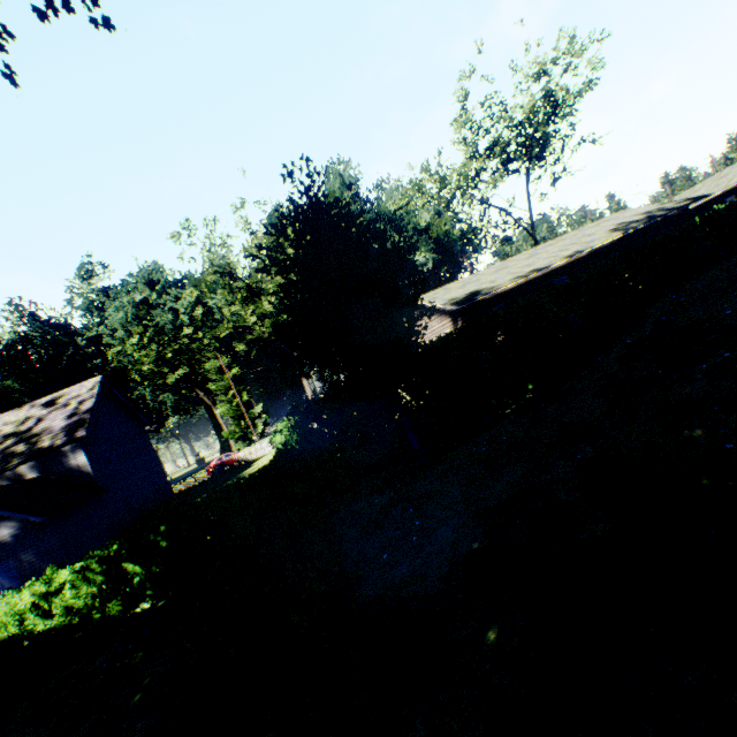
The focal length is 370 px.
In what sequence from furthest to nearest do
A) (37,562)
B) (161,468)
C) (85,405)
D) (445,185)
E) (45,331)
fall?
(45,331) → (445,185) → (161,468) → (85,405) → (37,562)

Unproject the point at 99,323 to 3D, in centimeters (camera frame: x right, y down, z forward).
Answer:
(-4449, -753, 6097)

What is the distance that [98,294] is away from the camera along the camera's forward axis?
61219 millimetres

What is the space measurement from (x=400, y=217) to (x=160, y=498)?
2373 inches

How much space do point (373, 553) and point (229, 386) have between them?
54576mm

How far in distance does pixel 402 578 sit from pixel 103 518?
23.0m

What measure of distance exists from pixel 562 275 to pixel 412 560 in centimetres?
2399

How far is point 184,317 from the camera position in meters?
59.1

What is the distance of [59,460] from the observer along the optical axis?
2217 centimetres

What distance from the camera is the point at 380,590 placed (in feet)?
18.7

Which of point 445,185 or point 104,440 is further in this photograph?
point 445,185

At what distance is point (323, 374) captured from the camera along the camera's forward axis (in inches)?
417

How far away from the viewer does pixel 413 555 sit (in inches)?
245

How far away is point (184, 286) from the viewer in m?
65.6

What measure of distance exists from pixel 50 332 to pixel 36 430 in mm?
42427

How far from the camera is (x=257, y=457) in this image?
38.4 metres

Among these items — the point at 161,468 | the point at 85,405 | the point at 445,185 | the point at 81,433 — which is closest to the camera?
the point at 81,433

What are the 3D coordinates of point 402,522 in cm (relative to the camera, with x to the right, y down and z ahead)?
(69, 314, 753)

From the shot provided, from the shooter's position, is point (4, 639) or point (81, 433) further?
point (81, 433)

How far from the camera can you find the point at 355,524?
8727 millimetres

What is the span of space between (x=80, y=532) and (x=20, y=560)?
92.9 inches

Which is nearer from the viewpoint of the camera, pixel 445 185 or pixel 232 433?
pixel 445 185

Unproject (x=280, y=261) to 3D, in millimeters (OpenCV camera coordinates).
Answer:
(-2389, -2888, 9992)
